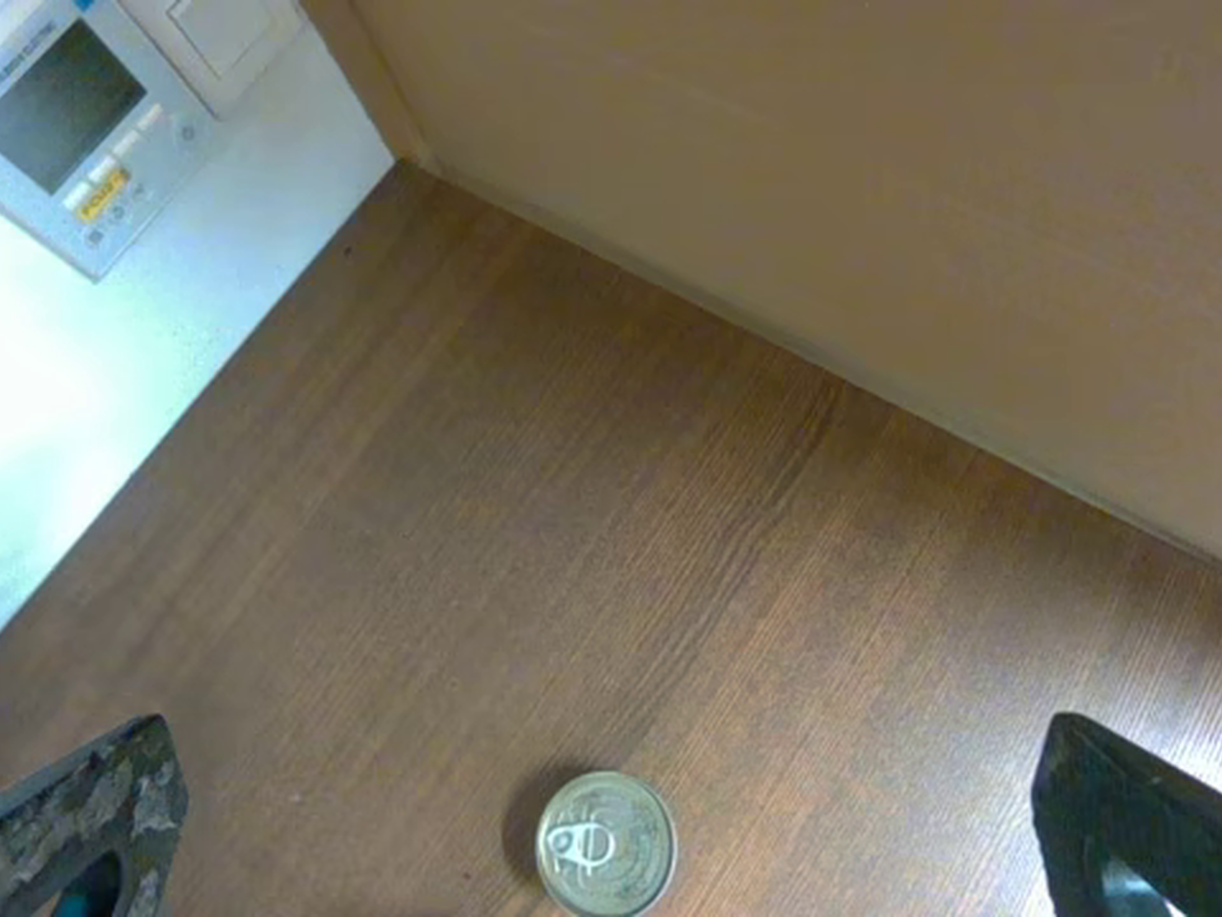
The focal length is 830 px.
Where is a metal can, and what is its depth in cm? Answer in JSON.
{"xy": [607, 836], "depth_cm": 44.5}
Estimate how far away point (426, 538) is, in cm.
55.9
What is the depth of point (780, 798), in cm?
46.7
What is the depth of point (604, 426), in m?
0.568
